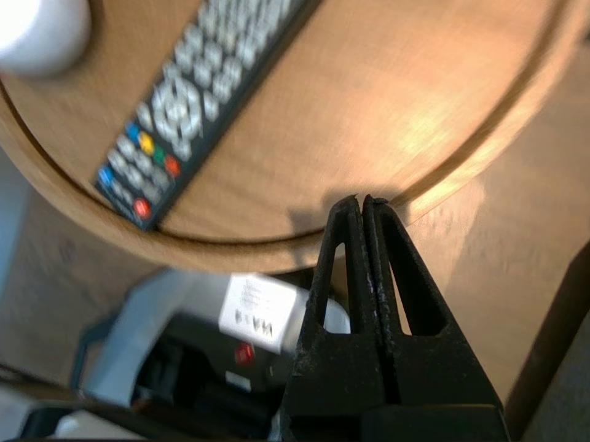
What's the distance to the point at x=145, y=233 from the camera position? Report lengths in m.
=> 0.25
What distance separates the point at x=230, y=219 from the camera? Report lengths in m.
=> 0.24
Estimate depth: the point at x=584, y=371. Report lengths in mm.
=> 535
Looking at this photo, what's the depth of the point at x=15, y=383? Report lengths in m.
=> 0.43
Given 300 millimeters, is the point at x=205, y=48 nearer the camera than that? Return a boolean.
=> True
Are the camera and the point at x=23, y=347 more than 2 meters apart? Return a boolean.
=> False
